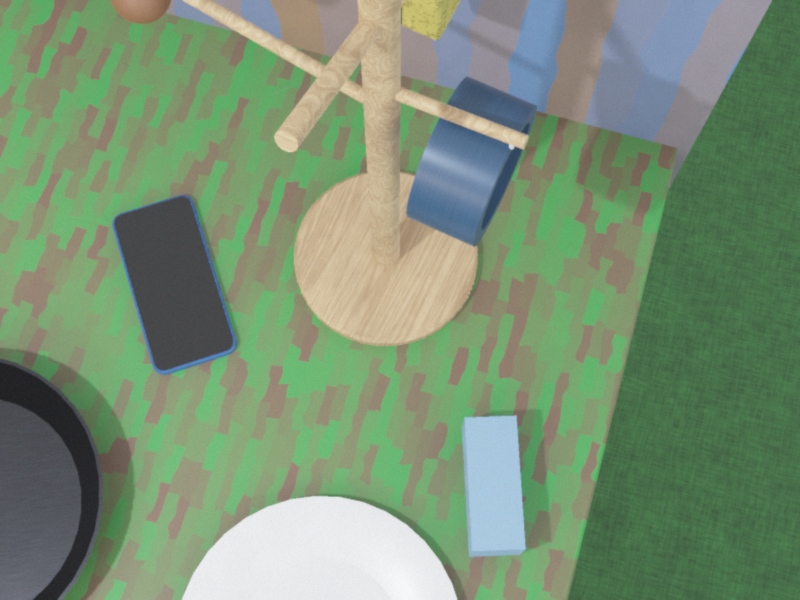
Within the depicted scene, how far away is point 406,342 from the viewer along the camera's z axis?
1.05 meters

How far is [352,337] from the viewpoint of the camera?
1051 millimetres

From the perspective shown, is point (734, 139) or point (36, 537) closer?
point (36, 537)

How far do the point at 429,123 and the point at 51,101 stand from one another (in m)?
0.34

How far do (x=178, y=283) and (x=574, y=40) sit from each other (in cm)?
38.8

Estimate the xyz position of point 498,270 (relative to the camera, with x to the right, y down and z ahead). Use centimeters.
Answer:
(8.5, -2.6, 108.1)

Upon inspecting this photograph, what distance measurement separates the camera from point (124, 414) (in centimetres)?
104.3

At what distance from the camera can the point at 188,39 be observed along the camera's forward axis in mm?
1146

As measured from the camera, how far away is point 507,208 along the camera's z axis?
1098 millimetres

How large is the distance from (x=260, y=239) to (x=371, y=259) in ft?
0.33

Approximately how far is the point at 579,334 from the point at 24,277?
480 mm

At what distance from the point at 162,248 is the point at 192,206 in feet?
0.15

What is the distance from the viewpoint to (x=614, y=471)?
1.91 meters

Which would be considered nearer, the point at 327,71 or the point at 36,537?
the point at 327,71

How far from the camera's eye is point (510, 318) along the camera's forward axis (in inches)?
42.06

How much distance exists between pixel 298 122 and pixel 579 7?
40.1 centimetres

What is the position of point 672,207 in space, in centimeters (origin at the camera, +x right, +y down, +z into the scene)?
(44.4, -15.1, 203.5)

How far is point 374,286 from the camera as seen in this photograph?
3.484 feet

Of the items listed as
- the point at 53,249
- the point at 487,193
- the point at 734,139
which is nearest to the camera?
the point at 487,193

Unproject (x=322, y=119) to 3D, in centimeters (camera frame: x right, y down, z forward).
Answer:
(-7.0, -16.2, 112.3)

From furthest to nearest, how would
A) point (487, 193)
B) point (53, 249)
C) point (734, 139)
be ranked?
1. point (734, 139)
2. point (53, 249)
3. point (487, 193)

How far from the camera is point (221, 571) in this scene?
3.258 ft

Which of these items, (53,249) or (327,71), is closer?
(327,71)
